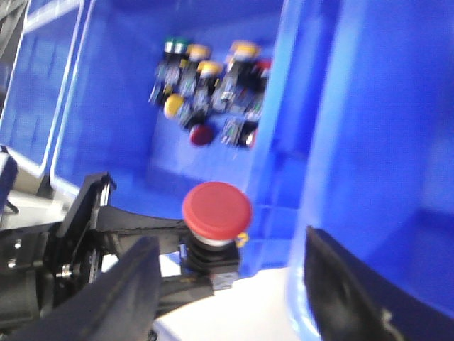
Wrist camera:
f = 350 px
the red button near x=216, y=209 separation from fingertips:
0.07 m.
